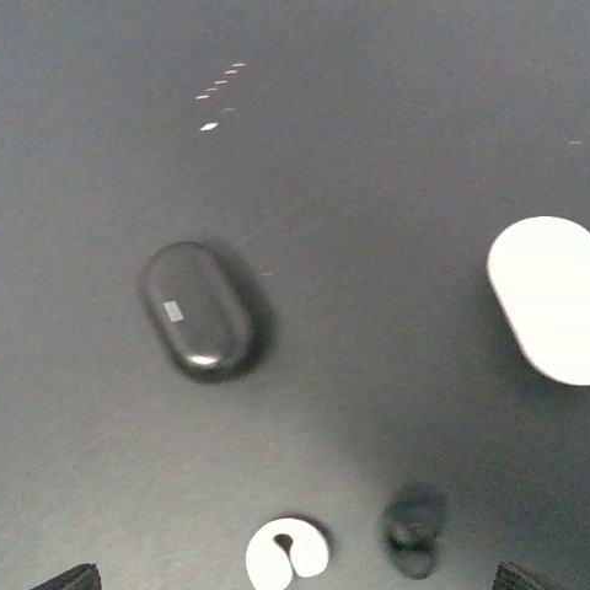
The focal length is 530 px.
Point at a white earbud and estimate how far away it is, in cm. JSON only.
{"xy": [272, 564], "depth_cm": 19.7}
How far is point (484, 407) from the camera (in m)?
0.205
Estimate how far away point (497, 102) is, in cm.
25.0
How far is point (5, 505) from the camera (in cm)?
22.6
